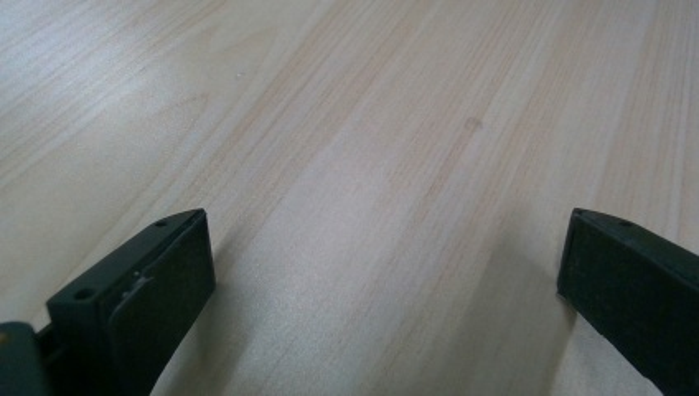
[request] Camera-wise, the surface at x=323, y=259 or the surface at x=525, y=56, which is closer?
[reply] surface at x=323, y=259
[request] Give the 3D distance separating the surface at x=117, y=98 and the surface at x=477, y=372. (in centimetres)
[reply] 14.8
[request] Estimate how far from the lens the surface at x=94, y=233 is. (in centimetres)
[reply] 10.7
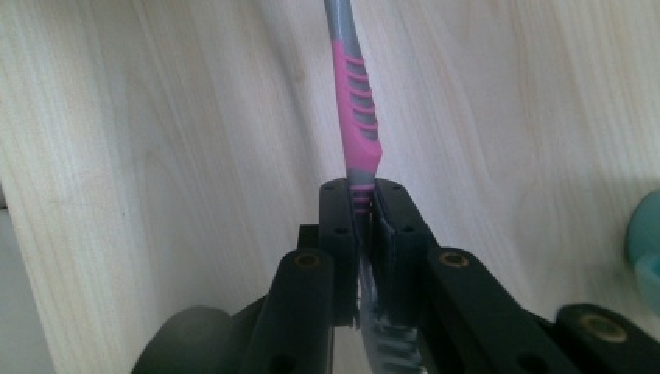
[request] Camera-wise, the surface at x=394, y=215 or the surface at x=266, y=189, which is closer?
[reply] surface at x=394, y=215
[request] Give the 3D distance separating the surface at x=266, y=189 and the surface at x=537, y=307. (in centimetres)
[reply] 15.4
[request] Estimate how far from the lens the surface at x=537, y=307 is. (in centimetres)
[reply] 17.7
